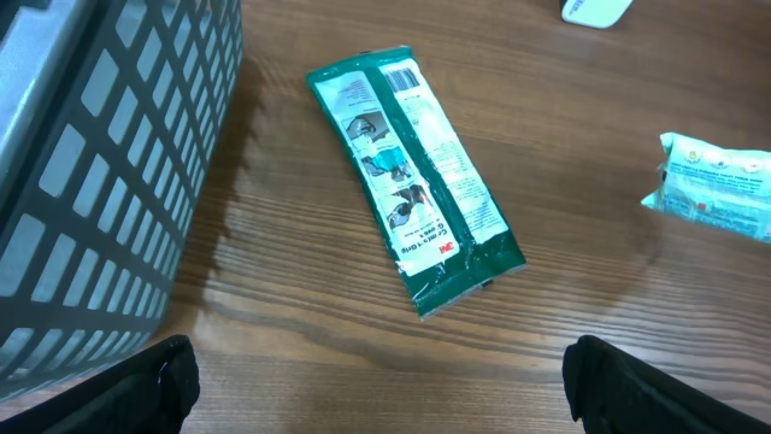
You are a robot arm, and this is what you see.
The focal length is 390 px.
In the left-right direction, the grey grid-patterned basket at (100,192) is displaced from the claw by 0.14 meters to the left.
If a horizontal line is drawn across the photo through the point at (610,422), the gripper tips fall above it.
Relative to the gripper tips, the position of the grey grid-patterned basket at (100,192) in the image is higher.
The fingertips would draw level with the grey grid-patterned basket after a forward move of 0.10 meters.
